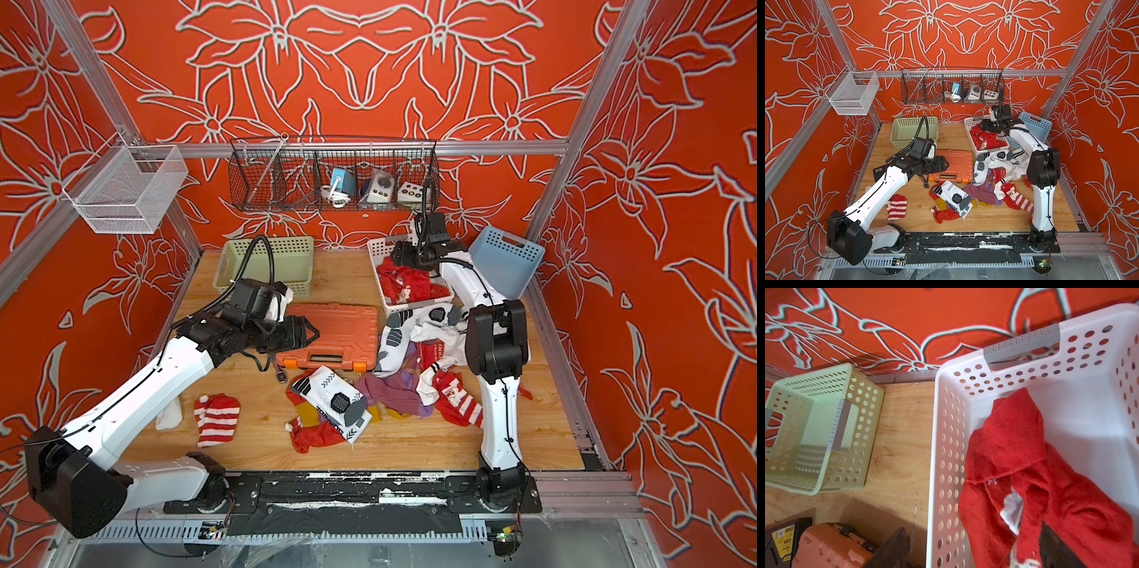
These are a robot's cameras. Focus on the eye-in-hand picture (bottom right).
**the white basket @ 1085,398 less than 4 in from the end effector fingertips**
no

